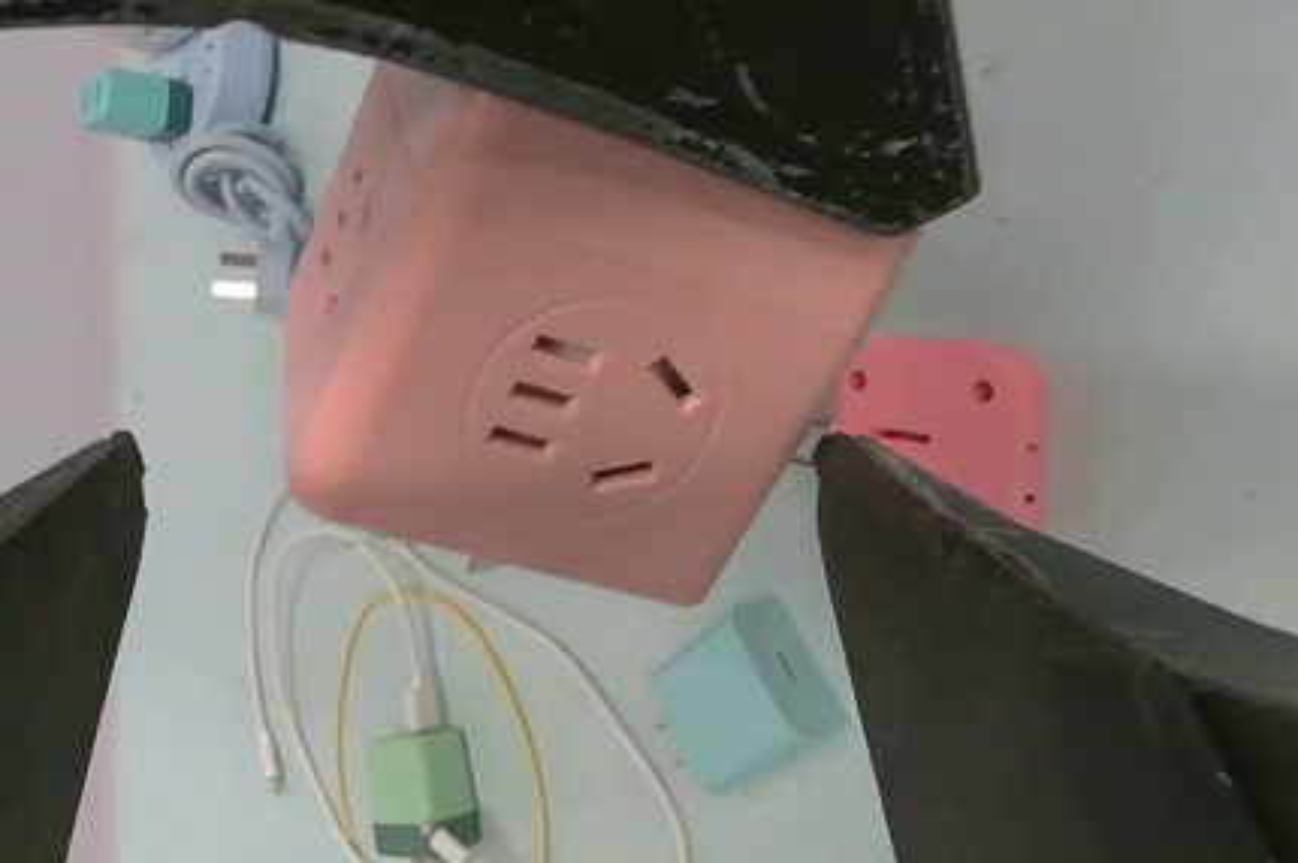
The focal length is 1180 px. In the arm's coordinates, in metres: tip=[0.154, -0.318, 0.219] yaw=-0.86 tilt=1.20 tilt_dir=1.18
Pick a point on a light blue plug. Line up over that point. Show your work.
Light blue plug: pixel (747, 698)
Where the gripper would land: (478, 463)
Gap right in the image ≈ -0.101 m, ignoring height (the point only appears right of the landing spot because of the viewpoint)
Gap up in the image ≈ -0.071 m
Image right, in the arm's axes = (cos(yaw), sin(yaw)) = (cos(-0.86), sin(-0.86)) = (0.652, -0.758)
Image up, in the arm's axes = (-sin(yaw), cos(yaw)) = (0.758, 0.652)
Move = gap right × image right + gap up × image up = -0.101 × (0.652, -0.758) + (-0.071) × (0.758, 0.652) = (-0.120, 0.030) m
Goal = tip + move = (0.154, -0.318) + (-0.120, 0.030) = (0.034, -0.288) m
Distance to move = √((-0.120)² + 0.030²) = 0.124 m
Lined up to begin with (within 0.02 m)? 0.124 ≥ 0.02, so no
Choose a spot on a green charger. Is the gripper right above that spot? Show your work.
Green charger: pixel (418, 767)
Where the gripper would land: (478, 463)
Gap right in the image ≈ -0.262 m
Gap up in the image ≈ -0.124 m
Image right, in the arm's axes = (cos(yaw), sin(yaw)) = (cos(-0.86), sin(-0.86)) = (0.652, -0.758)
Image up, in the arm's axes = (-sin(yaw), cos(yaw)) = (0.758, 0.652)
Move = gap right × image right + gap up × image up = -0.262 × (0.652, -0.758) + (-0.124) × (0.758, 0.652) = (-0.265, 0.118) m
Goal = tip + move = (0.154, -0.318) + (-0.265, 0.118) = (-0.111, -0.200) m
Distance to move = √((-0.265)² + 0.118²) = 0.290 m
Lined up (within 0.02 m)? 0.290 ≥ 0.02, so no
